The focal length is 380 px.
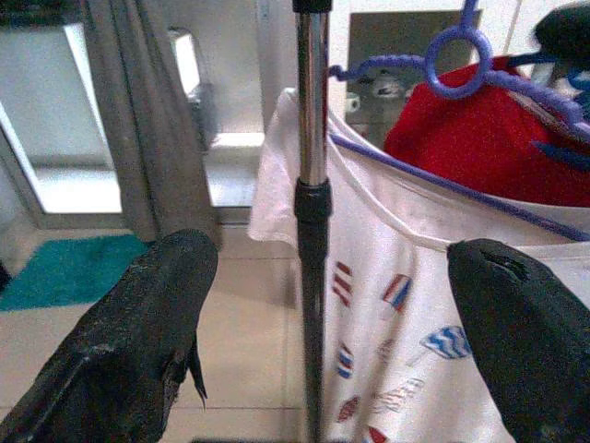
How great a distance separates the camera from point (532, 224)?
0.941ft

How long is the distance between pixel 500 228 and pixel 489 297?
25.5cm

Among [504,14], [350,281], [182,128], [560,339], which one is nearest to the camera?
[560,339]

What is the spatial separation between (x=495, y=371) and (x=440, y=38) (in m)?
0.236

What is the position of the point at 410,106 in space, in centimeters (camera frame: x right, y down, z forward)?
(12.1, -12.2, 40.2)

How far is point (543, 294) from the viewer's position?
0.070 m

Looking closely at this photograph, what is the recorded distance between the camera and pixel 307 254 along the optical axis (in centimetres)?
36.4

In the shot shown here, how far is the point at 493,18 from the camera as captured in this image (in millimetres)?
738

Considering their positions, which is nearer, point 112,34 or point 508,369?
point 508,369

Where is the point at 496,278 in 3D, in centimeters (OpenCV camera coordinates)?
(4.2, 1.2, 7.9)

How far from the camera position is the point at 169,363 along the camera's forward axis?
74 millimetres

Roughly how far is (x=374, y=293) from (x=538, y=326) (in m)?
0.348

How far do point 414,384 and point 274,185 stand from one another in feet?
0.926

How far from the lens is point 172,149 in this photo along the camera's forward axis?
3.506ft

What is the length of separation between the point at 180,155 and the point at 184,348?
107.4 centimetres

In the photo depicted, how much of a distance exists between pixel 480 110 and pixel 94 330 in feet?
1.175

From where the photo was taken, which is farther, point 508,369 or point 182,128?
point 182,128

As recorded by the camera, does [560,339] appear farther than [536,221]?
No

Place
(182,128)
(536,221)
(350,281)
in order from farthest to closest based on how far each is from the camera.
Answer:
(182,128) > (350,281) > (536,221)

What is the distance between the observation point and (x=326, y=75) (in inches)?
10.56

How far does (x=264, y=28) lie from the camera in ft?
3.548

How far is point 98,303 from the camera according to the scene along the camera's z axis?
68 mm

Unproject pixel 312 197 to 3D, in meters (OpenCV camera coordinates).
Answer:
(0.013, -0.020, 0.325)
